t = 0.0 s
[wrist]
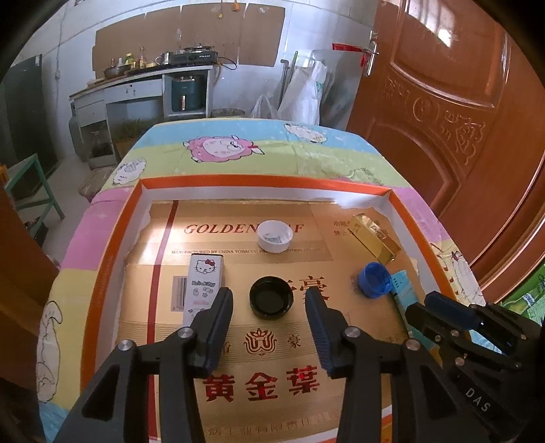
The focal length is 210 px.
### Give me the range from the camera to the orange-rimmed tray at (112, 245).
About 131 mm.

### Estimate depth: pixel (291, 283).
161 mm or so.

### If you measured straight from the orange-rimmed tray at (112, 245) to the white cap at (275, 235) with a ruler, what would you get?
roughly 137 mm

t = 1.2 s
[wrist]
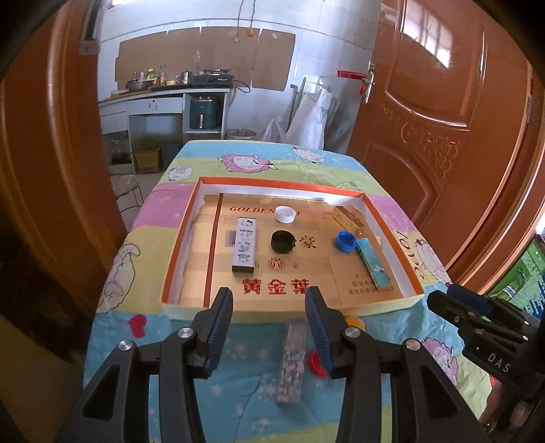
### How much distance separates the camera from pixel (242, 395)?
Around 140 mm.

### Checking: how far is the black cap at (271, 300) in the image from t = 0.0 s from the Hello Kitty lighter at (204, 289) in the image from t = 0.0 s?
roughly 47 mm

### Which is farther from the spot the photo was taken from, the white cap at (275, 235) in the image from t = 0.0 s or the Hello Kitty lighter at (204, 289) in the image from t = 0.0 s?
The white cap sits farther back.

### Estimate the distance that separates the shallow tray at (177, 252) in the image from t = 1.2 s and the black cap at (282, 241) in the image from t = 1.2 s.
Around 126 mm.

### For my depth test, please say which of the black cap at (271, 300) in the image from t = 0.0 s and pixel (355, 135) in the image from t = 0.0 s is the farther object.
pixel (355, 135) in the image from t = 0.0 s

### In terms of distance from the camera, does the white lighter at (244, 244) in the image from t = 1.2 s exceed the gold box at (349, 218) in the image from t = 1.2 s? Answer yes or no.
no

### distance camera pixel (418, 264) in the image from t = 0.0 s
Looks like 187 mm.

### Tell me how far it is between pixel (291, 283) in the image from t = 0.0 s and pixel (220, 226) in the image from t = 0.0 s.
They're about 84 mm apart.

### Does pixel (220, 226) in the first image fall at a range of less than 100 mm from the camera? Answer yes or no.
no

